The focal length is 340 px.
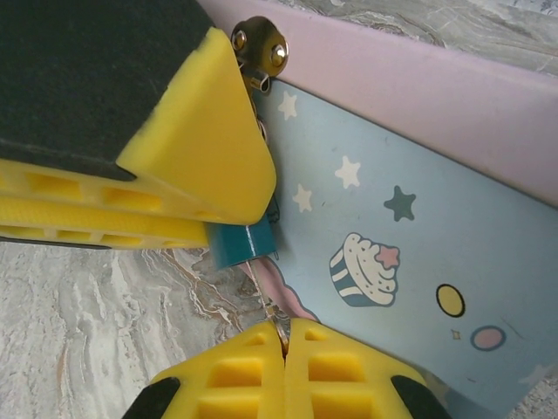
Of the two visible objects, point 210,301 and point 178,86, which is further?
point 210,301

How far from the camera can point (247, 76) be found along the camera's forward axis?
86mm

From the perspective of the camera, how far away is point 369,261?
77mm

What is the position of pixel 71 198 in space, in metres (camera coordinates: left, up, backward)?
(0.035, 0.002, -0.056)

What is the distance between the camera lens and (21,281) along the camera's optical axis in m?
0.205

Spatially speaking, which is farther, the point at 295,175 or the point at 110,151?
the point at 295,175

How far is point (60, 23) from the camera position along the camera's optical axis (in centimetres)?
4.0

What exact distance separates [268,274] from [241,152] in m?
0.043

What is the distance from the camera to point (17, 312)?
0.635 feet

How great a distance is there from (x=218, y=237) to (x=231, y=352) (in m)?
0.027

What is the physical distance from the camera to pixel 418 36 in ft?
1.128

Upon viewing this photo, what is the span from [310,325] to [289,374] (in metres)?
0.023

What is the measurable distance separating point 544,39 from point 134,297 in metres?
0.407

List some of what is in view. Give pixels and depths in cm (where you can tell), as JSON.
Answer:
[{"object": "padlock", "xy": [242, 245], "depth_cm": 8.5}, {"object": "tin", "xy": [419, 219]}]

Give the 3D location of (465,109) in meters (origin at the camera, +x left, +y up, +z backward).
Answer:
(-0.031, 0.017, -0.057)

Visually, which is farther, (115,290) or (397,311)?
(115,290)

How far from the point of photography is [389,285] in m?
0.075

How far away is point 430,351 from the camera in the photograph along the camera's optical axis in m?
0.070
